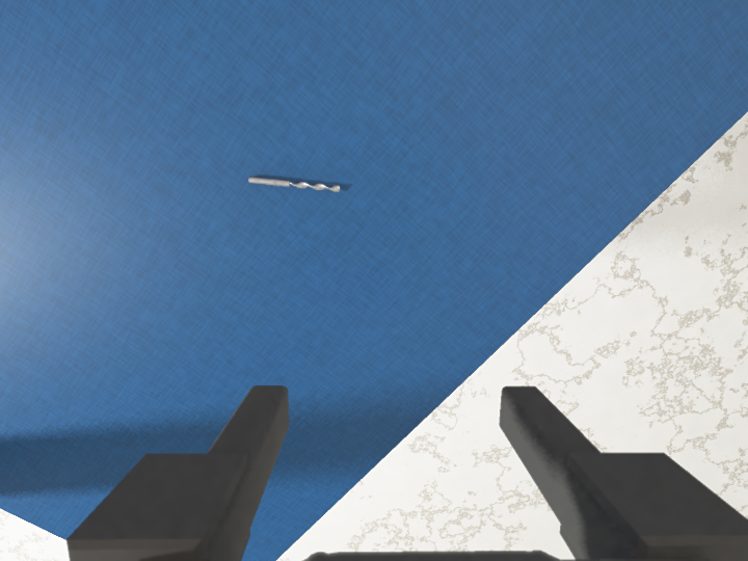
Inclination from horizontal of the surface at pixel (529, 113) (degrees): 0
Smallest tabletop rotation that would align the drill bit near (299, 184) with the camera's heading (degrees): 79
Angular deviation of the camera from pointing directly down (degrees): 18
